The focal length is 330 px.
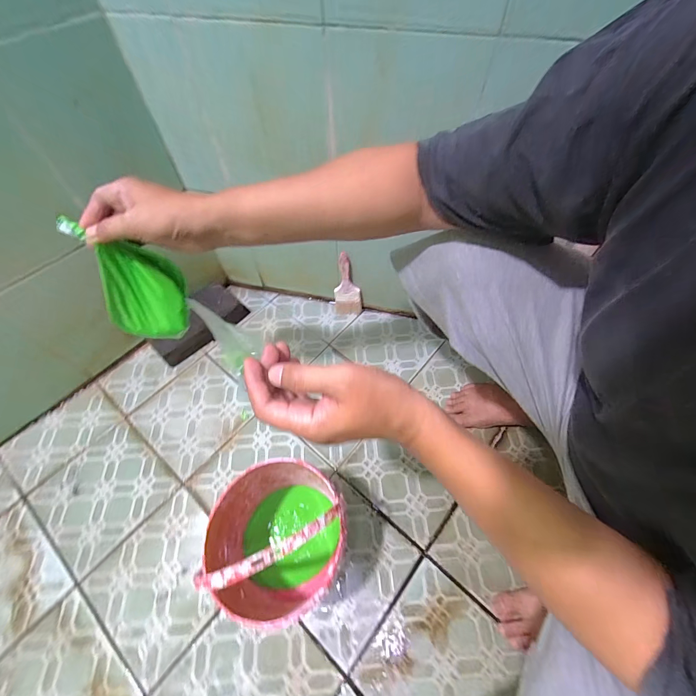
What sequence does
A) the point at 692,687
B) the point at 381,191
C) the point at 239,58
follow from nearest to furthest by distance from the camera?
the point at 692,687
the point at 381,191
the point at 239,58

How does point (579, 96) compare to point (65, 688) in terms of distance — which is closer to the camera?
point (579, 96)

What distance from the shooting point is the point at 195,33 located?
1.439ft

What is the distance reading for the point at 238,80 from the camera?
470 mm

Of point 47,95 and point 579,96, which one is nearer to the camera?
point 579,96

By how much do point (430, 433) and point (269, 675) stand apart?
0.511 m

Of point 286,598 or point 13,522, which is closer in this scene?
point 286,598

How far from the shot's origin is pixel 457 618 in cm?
51.9

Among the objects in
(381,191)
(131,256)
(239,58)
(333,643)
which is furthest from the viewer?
(333,643)

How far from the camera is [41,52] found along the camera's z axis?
0.423 meters

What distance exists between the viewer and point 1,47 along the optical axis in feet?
1.320

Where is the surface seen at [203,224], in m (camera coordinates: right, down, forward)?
(-0.151, -0.129, 0.345)

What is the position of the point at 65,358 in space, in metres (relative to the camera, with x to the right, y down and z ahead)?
(-0.571, 0.021, 0.668)

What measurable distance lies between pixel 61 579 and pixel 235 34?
85.9 centimetres

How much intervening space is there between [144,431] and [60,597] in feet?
0.913

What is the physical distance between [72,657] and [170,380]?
463 mm

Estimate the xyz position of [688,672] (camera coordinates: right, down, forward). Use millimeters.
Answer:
(193, 184, 187)

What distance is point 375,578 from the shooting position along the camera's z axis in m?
0.552

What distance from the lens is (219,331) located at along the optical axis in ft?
1.704

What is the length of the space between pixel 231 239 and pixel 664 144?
35.6cm

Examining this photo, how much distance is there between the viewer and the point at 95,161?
0.535 metres

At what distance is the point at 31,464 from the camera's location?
2.128 ft

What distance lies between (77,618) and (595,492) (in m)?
0.746
